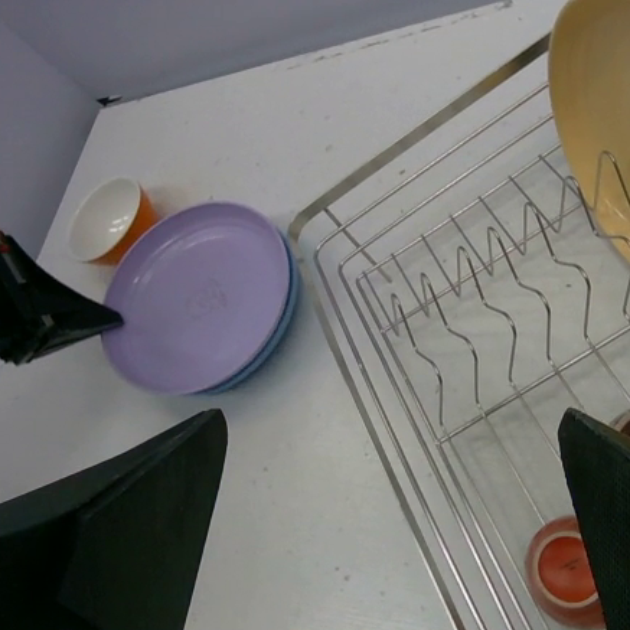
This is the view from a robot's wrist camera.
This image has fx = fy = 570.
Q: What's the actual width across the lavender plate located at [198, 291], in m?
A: 0.200 meters or so.
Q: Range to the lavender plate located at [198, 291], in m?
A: Depth: 0.576 meters.
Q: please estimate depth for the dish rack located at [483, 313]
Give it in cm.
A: 46.4 centimeters from the camera.
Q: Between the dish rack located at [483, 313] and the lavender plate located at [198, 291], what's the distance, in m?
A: My estimate is 0.295 meters.
